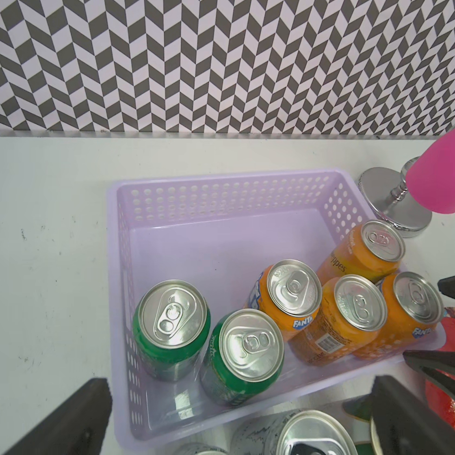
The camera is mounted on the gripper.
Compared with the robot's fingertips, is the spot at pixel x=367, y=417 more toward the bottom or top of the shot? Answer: bottom
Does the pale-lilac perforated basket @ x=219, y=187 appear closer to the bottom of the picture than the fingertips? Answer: no
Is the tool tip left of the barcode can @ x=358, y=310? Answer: yes
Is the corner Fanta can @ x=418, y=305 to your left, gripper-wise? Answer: no
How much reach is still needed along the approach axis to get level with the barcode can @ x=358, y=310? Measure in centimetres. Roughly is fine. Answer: 14
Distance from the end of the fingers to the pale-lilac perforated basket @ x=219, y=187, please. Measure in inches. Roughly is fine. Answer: 12
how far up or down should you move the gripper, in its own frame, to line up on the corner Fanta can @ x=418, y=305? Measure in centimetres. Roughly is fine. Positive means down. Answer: 10
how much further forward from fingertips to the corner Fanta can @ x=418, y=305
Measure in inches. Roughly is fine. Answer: 6
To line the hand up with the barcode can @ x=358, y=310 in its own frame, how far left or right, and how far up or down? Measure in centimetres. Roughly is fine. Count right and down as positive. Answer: (13, 10)
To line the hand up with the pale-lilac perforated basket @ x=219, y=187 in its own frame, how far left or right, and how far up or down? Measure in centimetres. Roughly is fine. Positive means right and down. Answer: (-1, 4)
